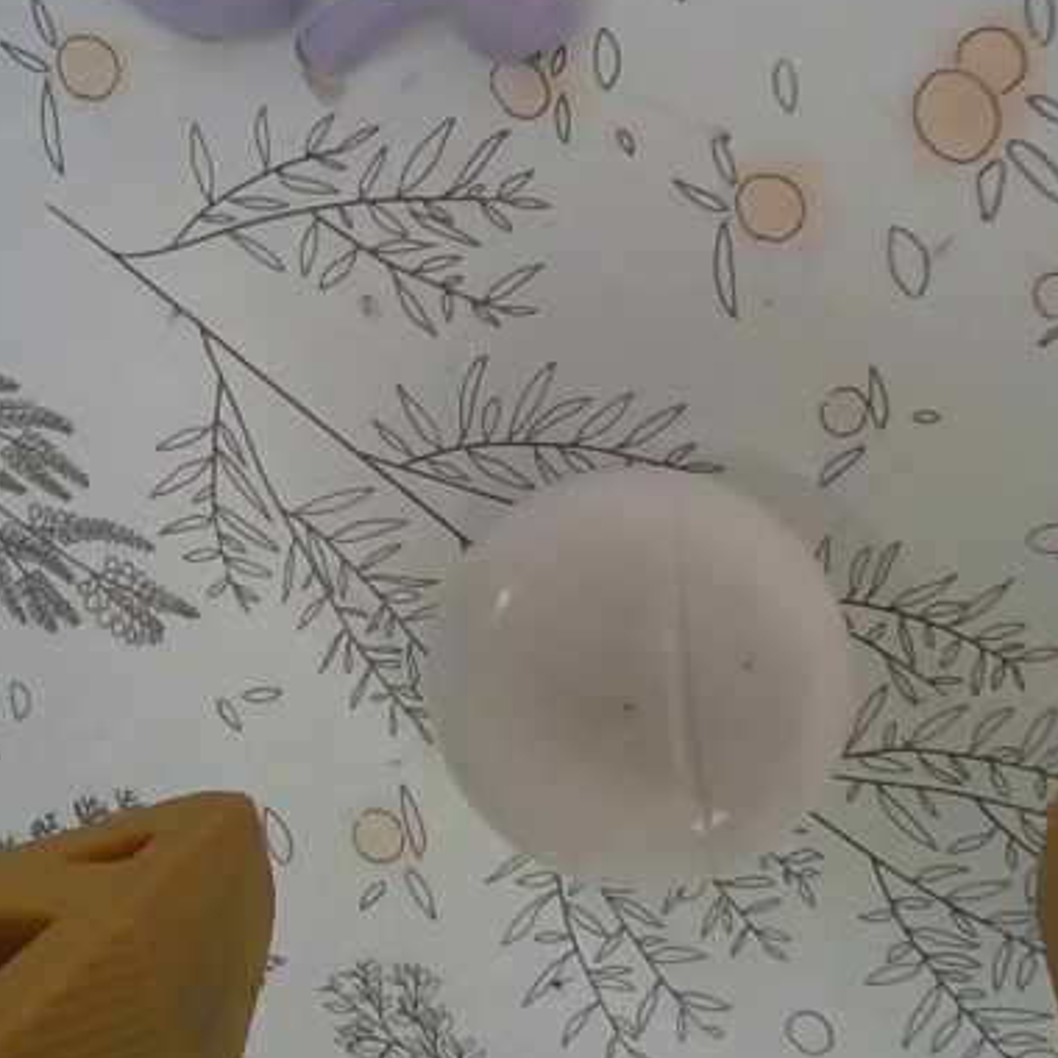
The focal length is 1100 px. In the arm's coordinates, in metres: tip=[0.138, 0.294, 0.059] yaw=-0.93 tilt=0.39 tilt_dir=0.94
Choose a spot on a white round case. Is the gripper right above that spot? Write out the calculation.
White round case: at (641, 680)
Going straight down, the gripper lands at: (698, 689)
Error right in the image ≈ -0.007 m
Error up in the image ≈ 0.000 m
Image right, in the arm's axes = (cos(yaw), sin(yaw)) = (cos(-0.93), sin(-0.93)) = (0.598, -0.802)
Image up, in the arm's axes = (-sin(yaw), cos(yaw)) = (0.802, 0.598)
Move = error right × image right + error up × image up = -0.007 × (0.598, -0.802) + 0.000 × (0.802, 0.598) = (-0.004, 0.006) m
Target = tip + move = (0.138, 0.294) + (-0.004, 0.006) = (0.134, 0.300) m
Length of the move = √((-0.004)² + 0.006²) = 0.007 m
Lined up (within 0.02 m)? 0.007 < 0.02, so yes
